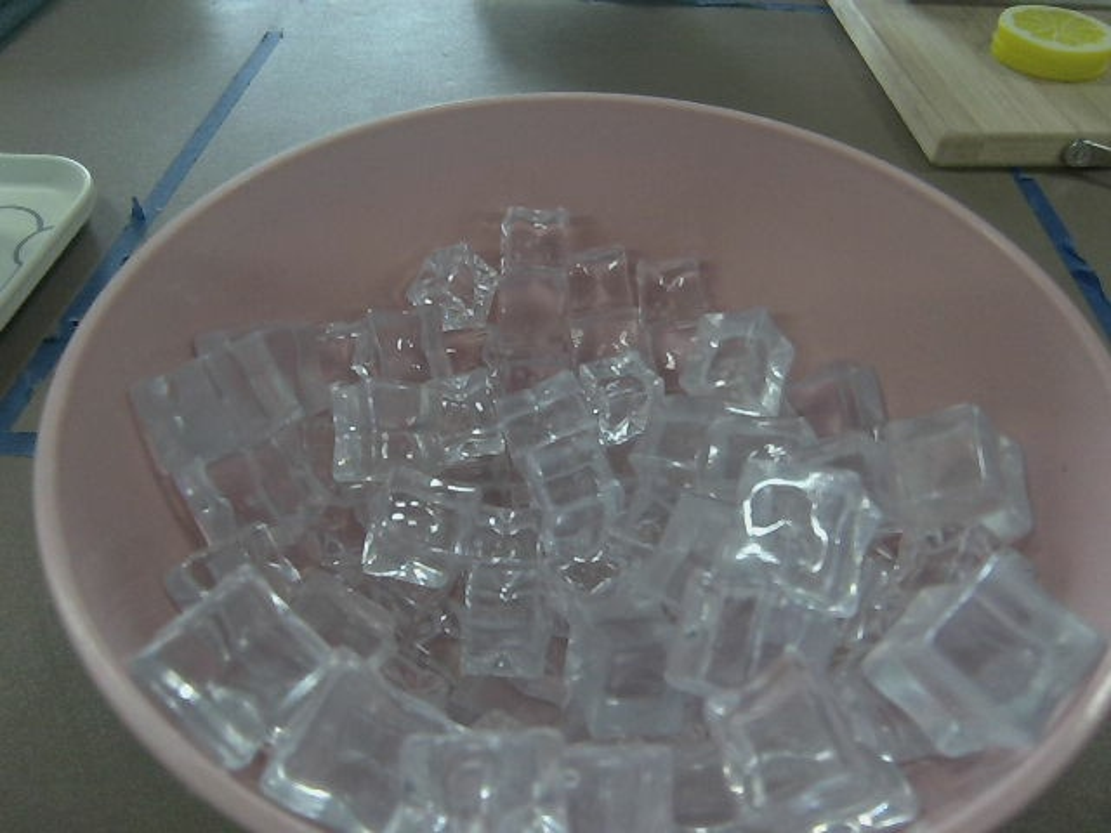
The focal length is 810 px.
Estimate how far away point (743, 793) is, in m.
0.121
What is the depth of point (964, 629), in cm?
12.9
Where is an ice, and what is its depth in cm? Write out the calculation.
Pixel: (981, 658)
Endpoints: (919, 592), (1048, 721)
Apparent size = sqrt((1048 - 919)^2 + (721 - 592)^2) = 182 px
Physical size ≈ 2.8 cm
Depth = focal length * physical size / apparent size = 810 * 2.8 / 182 = 12.5 cm
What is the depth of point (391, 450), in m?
0.198
